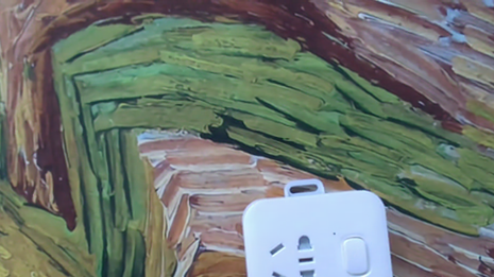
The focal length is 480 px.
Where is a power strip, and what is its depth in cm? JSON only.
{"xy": [316, 231], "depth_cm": 23.5}
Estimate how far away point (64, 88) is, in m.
0.259
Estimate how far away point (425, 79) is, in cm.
27.0
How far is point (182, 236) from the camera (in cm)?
26.1
